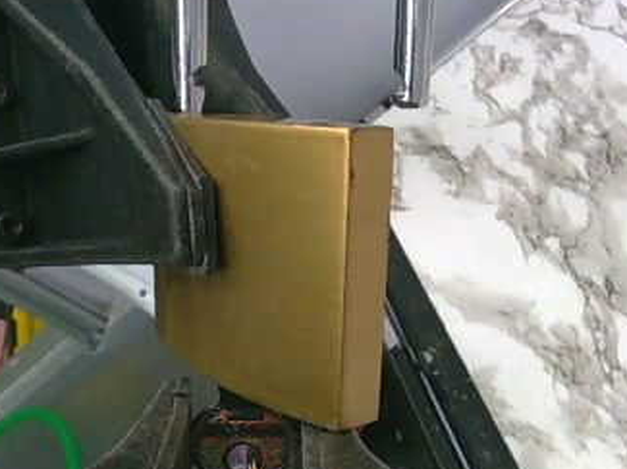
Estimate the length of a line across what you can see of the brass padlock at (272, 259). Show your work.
Physical size ≈ 4.5 cm
Edge pixels: (264, 404), (281, 122)
Apparent size = sqrt((281 - 264)^2 + (404 - 122)^2) = 283 px
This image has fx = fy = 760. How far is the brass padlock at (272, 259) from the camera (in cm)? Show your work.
Distance = focal length * physical size / apparent size = 760 * 4.5 / 283 = 12.1 cm
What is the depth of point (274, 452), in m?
0.137
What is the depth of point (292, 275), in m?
0.112
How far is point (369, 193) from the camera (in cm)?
10.4
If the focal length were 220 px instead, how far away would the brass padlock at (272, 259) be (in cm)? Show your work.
Distance = focal length * physical size / apparent size = 220 * 4.5 / 283 = 3.5 cm
